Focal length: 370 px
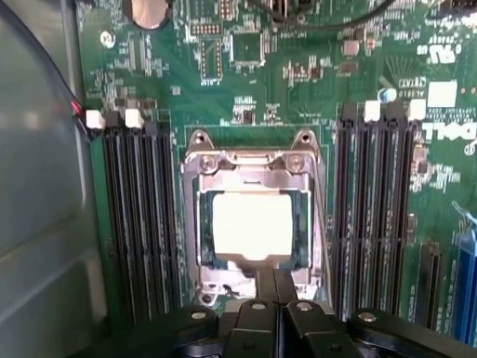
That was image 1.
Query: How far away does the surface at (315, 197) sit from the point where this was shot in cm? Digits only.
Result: 19.4
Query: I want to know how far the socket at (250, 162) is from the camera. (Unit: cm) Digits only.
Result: 19.1
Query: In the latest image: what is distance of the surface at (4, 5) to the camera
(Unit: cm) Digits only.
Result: 14.3
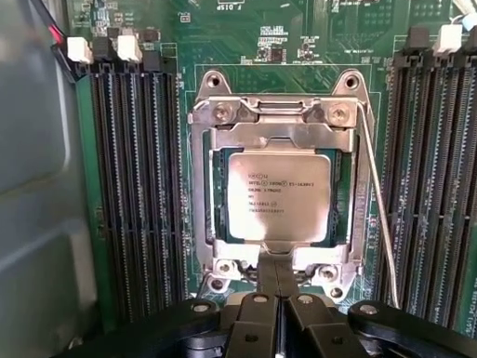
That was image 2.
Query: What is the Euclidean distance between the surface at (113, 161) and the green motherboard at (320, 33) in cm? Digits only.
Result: 10.5
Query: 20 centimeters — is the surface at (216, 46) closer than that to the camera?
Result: yes
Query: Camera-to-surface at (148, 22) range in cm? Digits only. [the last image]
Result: 15.2
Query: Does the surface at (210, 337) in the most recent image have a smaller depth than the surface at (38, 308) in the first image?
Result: yes
